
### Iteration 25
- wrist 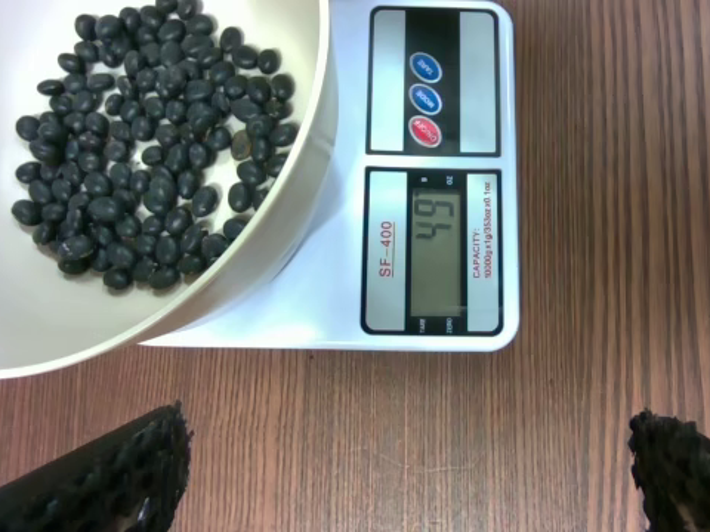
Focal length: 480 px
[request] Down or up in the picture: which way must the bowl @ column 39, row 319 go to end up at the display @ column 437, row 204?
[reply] up
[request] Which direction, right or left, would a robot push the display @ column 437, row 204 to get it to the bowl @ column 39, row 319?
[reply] left
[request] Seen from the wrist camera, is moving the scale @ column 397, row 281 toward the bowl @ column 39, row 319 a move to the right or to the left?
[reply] left

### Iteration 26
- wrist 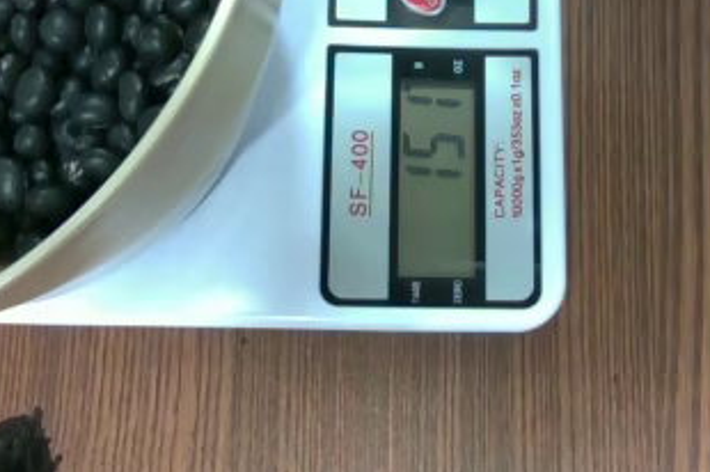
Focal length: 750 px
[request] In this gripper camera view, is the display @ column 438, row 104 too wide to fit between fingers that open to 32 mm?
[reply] Nope.
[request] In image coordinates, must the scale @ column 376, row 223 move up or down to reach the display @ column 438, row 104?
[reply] up
